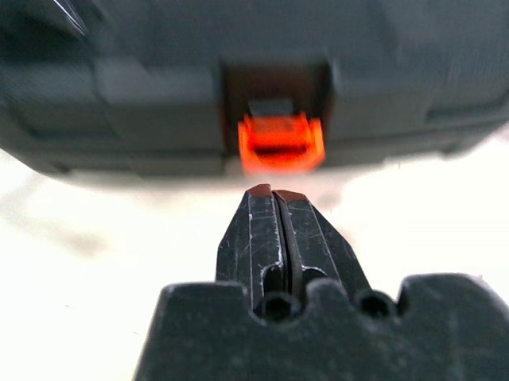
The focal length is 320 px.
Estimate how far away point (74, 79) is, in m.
0.10
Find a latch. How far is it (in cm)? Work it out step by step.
Location: (281, 143)
Edge pixels: (238, 146), (323, 141)
Size in pixels = sqrt((323 - 238)^2 + (146 - 141)^2) = 85 px
Physical size: about 3.1 cm
Depth = focal length * physical size / size in pixels = 320 * 3.1 / 85 = 11.7 cm
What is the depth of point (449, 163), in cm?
16.7
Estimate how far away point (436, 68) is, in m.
0.11
